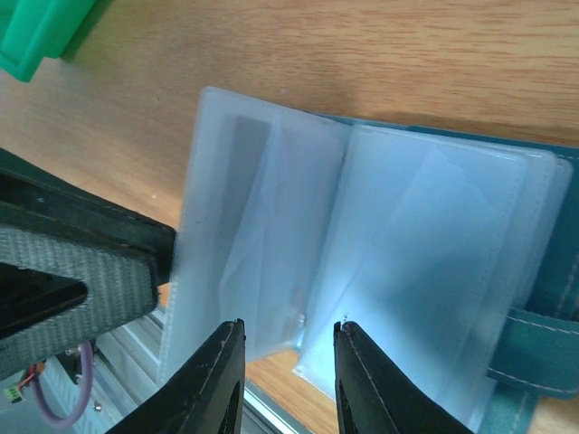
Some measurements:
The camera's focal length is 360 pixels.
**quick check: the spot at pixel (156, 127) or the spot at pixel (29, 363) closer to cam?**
spot at pixel (29, 363)

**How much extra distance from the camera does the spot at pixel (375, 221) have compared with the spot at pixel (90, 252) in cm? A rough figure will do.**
4

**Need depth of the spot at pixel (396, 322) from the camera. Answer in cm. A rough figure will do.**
11

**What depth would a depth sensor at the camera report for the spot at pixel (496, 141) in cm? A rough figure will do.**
11

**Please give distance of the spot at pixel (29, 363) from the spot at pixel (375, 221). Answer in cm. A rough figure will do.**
10

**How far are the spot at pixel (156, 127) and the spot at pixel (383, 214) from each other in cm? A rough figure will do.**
17

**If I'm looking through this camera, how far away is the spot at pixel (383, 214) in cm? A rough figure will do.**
12

